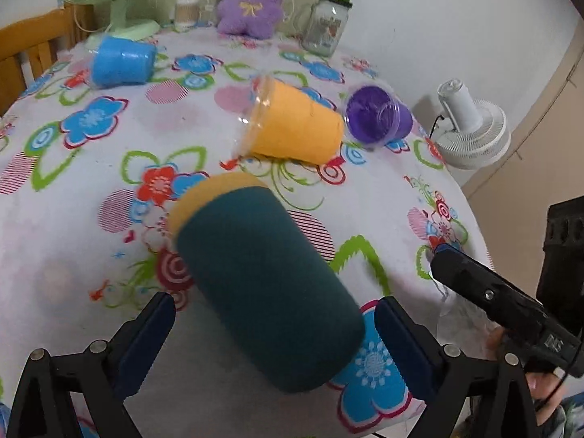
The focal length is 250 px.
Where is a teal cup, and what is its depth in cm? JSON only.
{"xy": [263, 290], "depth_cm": 11.3}
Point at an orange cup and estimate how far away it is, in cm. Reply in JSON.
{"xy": [295, 130], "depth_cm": 17.9}
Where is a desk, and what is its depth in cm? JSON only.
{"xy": [69, 193], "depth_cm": 15.5}
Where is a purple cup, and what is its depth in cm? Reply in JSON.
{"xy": [376, 120], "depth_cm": 26.9}
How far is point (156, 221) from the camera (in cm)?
16.3
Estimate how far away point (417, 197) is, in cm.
24.7
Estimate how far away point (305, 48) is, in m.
0.42
